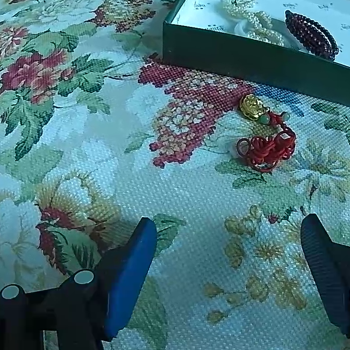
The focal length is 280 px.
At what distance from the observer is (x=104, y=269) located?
0.089 m

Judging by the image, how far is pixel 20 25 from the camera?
24.1 cm

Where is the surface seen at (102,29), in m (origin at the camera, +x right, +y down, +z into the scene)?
(-0.073, -0.131, 0.223)

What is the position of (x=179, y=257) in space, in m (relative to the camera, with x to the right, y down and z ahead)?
(0.001, 0.039, 0.127)

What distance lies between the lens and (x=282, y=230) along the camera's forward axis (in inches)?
5.24

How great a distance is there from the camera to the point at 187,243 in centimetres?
13.0

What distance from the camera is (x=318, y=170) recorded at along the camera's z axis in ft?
0.495

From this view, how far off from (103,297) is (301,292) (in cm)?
9.3

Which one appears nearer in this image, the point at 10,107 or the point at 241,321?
the point at 241,321

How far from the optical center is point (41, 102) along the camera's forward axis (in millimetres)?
177

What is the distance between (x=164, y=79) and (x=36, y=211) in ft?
0.399

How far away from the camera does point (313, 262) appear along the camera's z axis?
0.094 m

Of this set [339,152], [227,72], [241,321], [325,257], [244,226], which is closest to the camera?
[325,257]

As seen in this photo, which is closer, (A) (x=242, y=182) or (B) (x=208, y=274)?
(B) (x=208, y=274)

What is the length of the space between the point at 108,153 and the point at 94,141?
14 mm

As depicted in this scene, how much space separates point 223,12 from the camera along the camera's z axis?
9.54 inches

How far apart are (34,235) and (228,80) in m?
0.163

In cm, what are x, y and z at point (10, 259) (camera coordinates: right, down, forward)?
(-9.0, 4.6, 12.3)

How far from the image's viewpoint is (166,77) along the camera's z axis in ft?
0.619

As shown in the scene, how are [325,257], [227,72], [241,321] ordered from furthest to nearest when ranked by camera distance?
1. [227,72]
2. [241,321]
3. [325,257]

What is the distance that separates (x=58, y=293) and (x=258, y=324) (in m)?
0.087

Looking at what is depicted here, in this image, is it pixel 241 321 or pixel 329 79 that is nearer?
pixel 241 321

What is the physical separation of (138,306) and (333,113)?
181 millimetres
